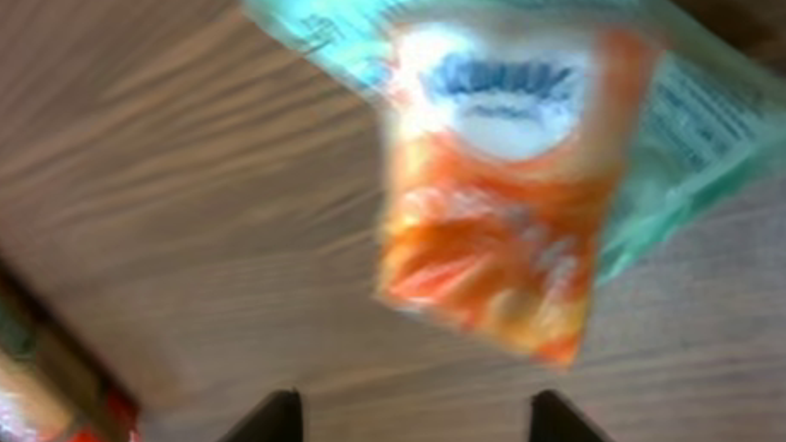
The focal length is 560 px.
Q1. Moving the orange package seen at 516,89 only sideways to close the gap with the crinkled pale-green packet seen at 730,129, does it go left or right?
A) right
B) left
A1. A) right

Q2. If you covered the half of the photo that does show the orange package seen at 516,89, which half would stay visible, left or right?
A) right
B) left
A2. B) left

